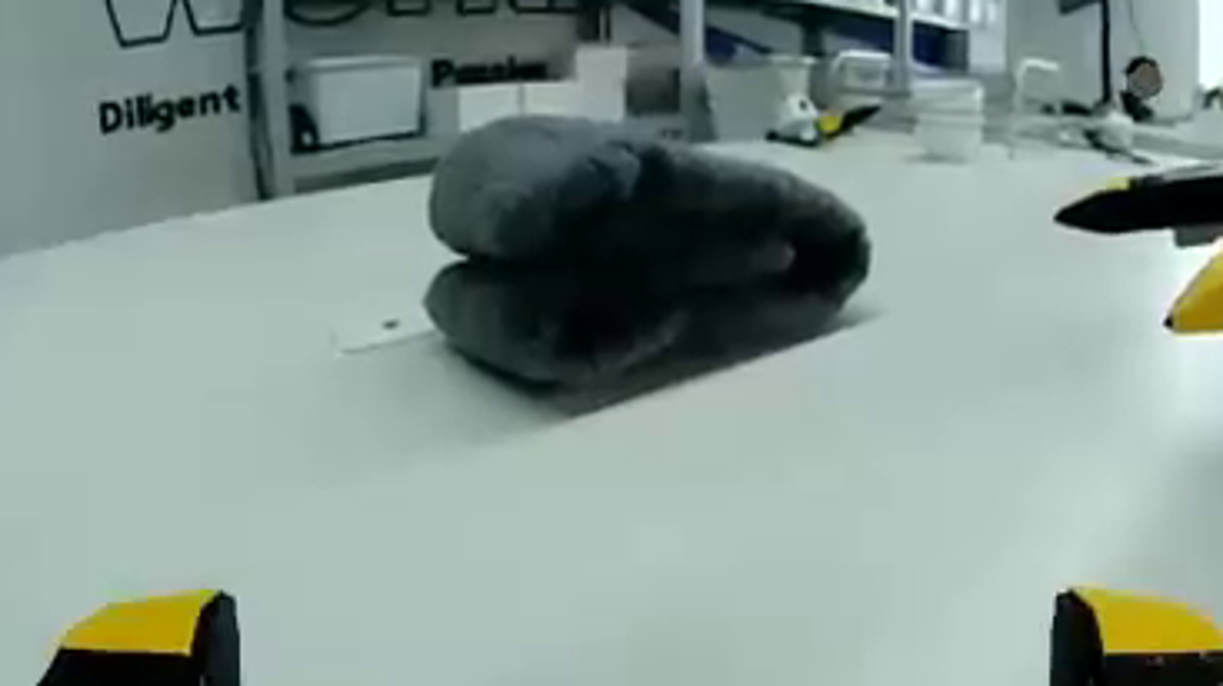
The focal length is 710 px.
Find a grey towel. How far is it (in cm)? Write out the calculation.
Pixel: (621, 248)
Opposite edges: (645, 364), (652, 141)
Size in pixels = √((652 - 645)² + (364 - 141)²) = 223 px
Real size ≈ 9.1 cm
Distance from the camera = focal length · real size / size in pixels = 710 · 9.1 / 223 = 29.0 cm
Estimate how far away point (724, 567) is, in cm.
18.3
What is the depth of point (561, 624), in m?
0.162
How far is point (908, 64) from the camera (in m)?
3.339
